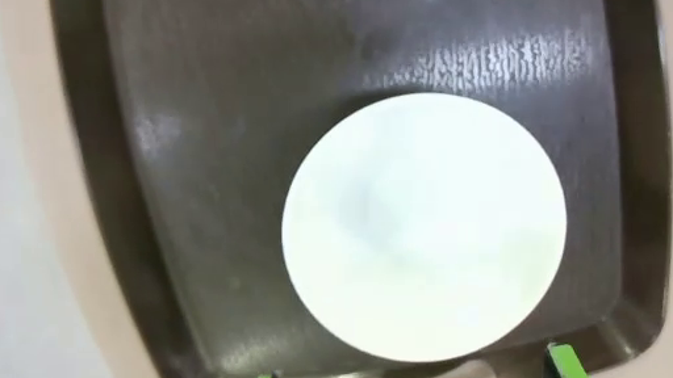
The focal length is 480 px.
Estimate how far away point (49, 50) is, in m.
0.20
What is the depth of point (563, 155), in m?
0.23
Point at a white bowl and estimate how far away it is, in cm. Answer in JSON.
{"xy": [425, 211], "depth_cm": 17.1}
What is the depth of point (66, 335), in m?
0.24
